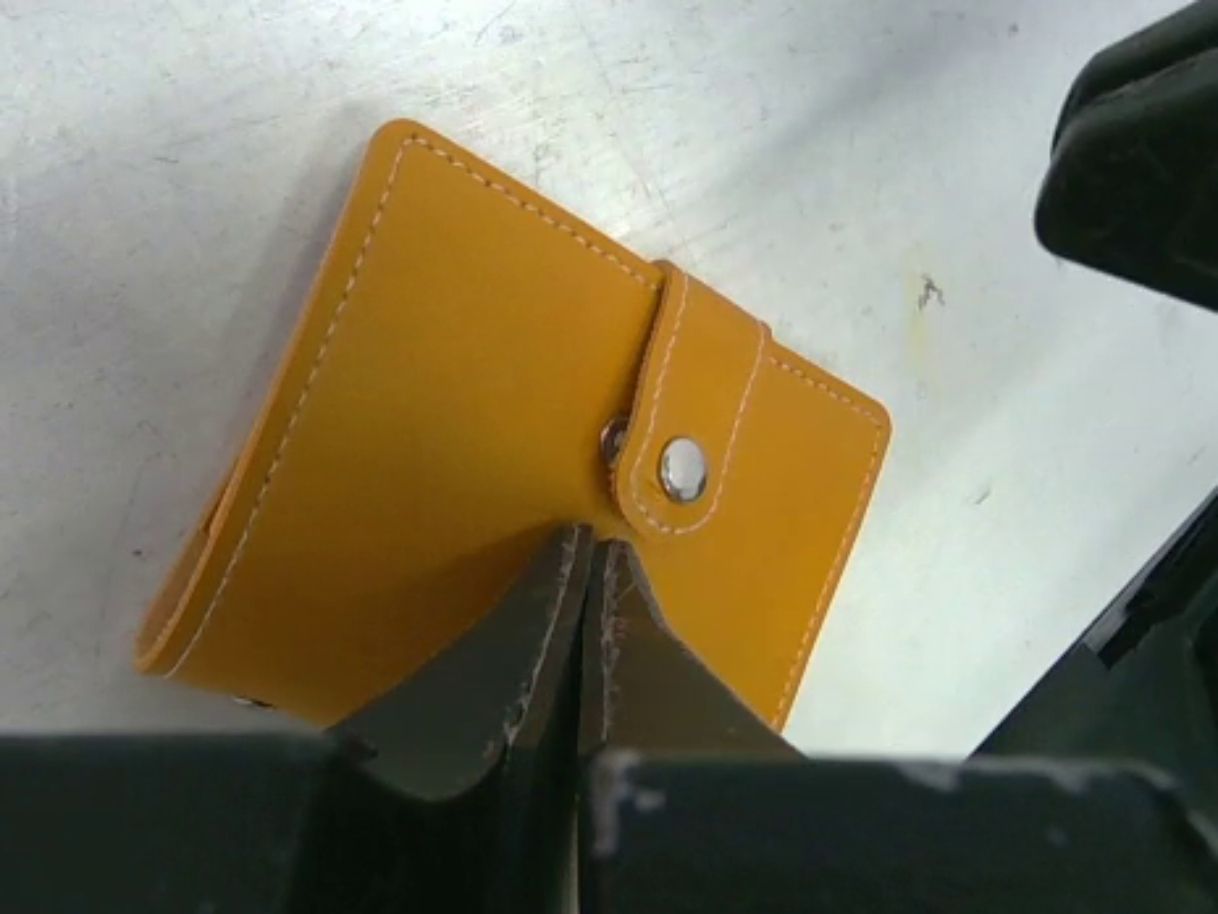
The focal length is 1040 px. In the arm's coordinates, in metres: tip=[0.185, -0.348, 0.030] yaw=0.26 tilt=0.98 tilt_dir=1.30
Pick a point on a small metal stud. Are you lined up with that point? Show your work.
Small metal stud: pixel (686, 458)
Going straight down, the gripper lands at: (530, 543)
Gap right in the image ≈ 0.015 m
Gap up in the image ≈ 0.015 m
Image right, in the arm's axes = (cos(yaw), sin(yaw)) = (cos(0.26), sin(0.26)) = (0.966, 0.257)
Image up, in the arm's axes = (-sin(yaw), cos(yaw)) = (-0.257, 0.966)
Move = gap right × image right + gap up × image up = 0.015 × (0.966, 0.257) + 0.015 × (-0.257, 0.966) = (0.011, 0.018) m
Goal = tip + move = (0.185, -0.348) + (0.011, 0.018) = (0.196, -0.330) m
Length of the move = √(0.011² + 0.018²) = 0.021 m
Lined up (within 0.02 m)? 0.021 ≥ 0.02, so no
